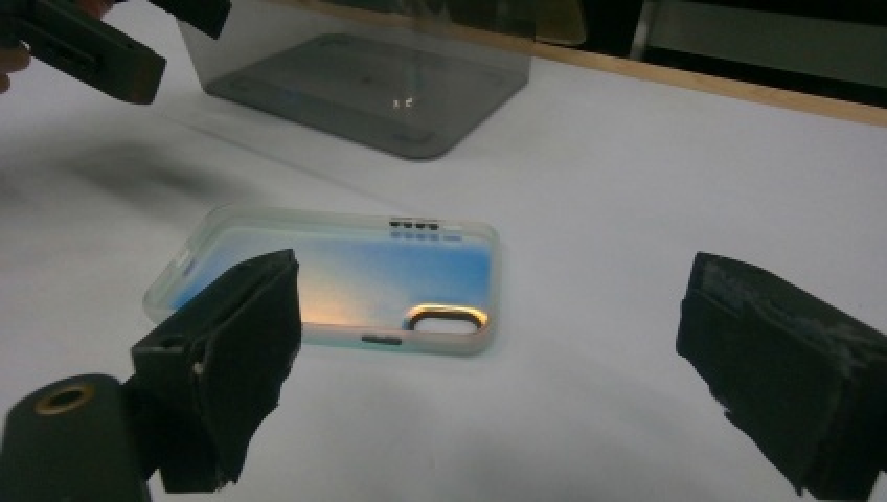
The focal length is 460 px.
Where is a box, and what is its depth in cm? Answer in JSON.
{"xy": [390, 72], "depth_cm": 25.1}
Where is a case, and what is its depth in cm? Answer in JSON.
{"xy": [398, 275], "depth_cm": 21.1}
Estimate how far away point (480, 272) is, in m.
0.21
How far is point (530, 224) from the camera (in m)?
0.24
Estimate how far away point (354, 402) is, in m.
0.16
